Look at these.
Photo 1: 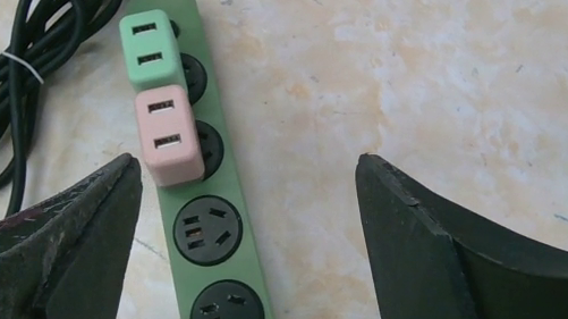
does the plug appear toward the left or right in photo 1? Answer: Left
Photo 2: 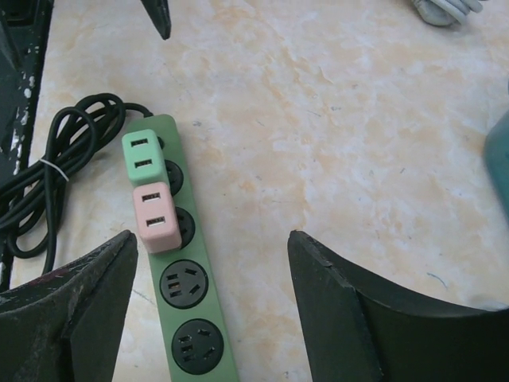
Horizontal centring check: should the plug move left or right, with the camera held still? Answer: Right
